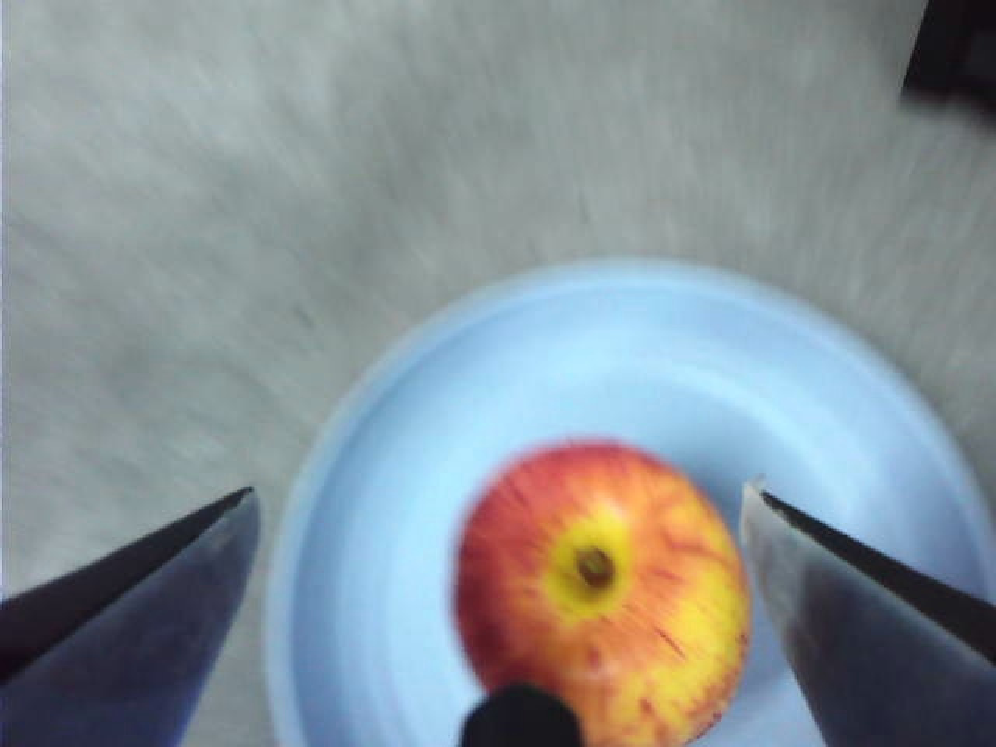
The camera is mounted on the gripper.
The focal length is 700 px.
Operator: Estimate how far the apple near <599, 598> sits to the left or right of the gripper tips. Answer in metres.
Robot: 0.019 m to the right
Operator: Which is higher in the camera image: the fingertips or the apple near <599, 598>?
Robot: the fingertips
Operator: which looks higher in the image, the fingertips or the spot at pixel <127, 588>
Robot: the fingertips
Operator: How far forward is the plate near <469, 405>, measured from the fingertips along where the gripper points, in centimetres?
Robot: 12.0 cm
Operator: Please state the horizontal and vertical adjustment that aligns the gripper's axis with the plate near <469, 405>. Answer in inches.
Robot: 0.6 in to the left, 1.3 in down
